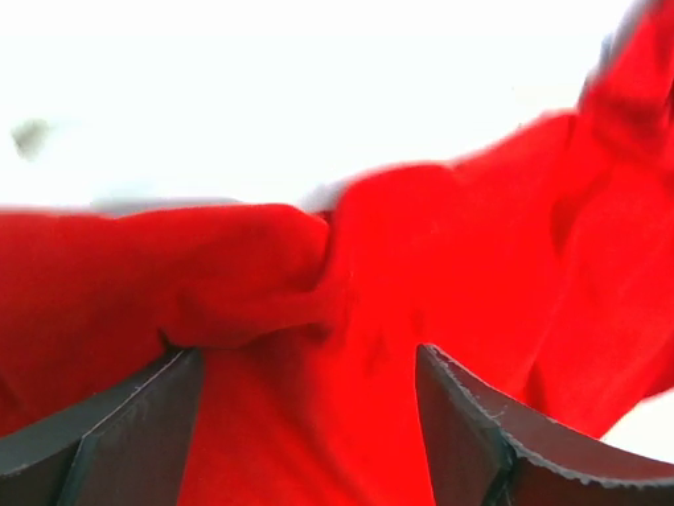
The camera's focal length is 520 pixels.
> Determine whether the spot at x=230, y=68 is positioned at a distance of less than 3 inches from the camera.
(A) Yes
(B) No
(B) No
> How far back from the lens is the spot at x=595, y=250?
(A) 9.5 inches
(B) 4.4 inches
(C) 20.4 inches
(A) 9.5 inches
> Is the spot at x=489, y=459 more than 6 inches from where the picture was taken?
(A) No
(B) Yes
(A) No
> Find the depth of the spot at x=56, y=326.
(A) 2.2 inches
(B) 4.5 inches
(B) 4.5 inches
> What distance is the spot at x=165, y=344 from the camera at?
(A) 5.2 inches
(B) 2.2 inches
(C) 3.4 inches
(A) 5.2 inches
> Determine the distance from the spot at x=489, y=459 to the spot at x=56, y=326.
(A) 0.9 inches
(B) 1.8 inches
(C) 0.4 inches
(D) 3.8 inches
(D) 3.8 inches
> What's the straight distance from the spot at x=230, y=68 over to the spot at x=595, y=250?
(A) 2.2 inches
(B) 4.0 inches
(C) 7.4 inches
(C) 7.4 inches
